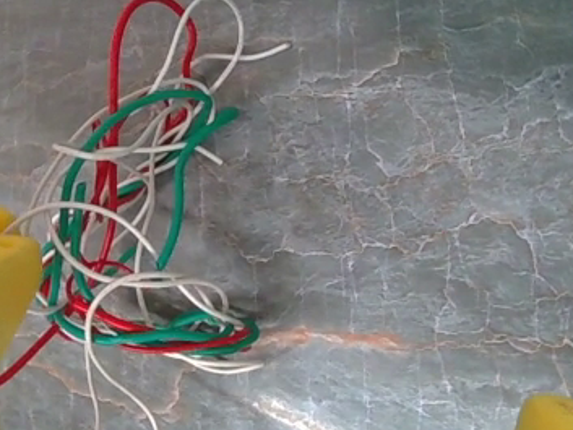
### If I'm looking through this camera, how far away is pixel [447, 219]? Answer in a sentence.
It's roughly 0.204 m from the lens.

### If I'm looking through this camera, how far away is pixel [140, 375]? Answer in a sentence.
It's roughly 0.266 m from the lens.

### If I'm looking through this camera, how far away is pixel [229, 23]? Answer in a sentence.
It's roughly 0.241 m from the lens.

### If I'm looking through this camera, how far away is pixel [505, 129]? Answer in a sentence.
It's roughly 0.194 m from the lens.

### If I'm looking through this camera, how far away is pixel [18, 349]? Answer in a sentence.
It's roughly 0.302 m from the lens.

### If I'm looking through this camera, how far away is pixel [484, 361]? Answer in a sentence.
It's roughly 0.199 m from the lens.

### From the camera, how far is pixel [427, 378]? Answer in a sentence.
The depth is 0.208 m.

